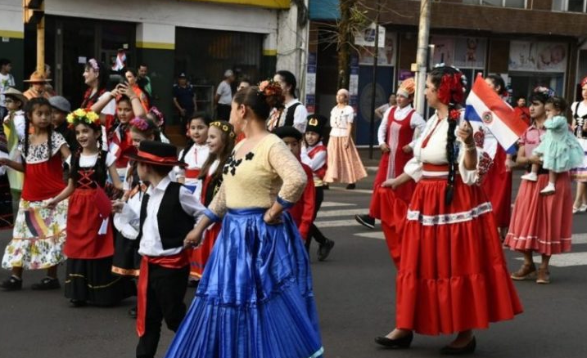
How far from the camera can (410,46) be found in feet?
97.5

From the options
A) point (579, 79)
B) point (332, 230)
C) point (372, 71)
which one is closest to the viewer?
point (332, 230)

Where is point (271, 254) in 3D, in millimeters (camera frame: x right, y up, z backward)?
(-129, -443, -5792)

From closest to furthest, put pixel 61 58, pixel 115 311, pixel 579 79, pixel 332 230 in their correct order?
pixel 115 311 → pixel 332 230 → pixel 61 58 → pixel 579 79

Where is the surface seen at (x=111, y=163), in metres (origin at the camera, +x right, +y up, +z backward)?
(-1.58, 0.13, -8.62)

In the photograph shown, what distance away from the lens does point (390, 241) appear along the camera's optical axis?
7.54m

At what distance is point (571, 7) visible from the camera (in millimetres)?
34370

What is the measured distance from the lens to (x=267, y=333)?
5661 mm

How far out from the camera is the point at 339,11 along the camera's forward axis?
26.4 meters

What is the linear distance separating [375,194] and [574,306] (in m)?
2.52

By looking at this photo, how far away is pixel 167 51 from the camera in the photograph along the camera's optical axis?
24.3 meters

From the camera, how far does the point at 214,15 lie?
25.2 meters

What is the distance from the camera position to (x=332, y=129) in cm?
1828

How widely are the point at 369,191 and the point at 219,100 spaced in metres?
6.62

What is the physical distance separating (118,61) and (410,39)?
1657 cm

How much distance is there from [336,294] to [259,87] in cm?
301

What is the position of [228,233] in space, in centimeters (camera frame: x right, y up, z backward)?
(-39, -32, -590)

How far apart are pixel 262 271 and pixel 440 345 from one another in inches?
88.5

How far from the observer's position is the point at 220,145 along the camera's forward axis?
8206 mm

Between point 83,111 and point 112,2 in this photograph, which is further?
point 112,2

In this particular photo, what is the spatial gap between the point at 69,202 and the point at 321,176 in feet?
8.88

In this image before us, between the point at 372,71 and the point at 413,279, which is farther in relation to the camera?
the point at 372,71

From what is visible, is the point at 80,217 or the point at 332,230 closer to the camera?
the point at 80,217
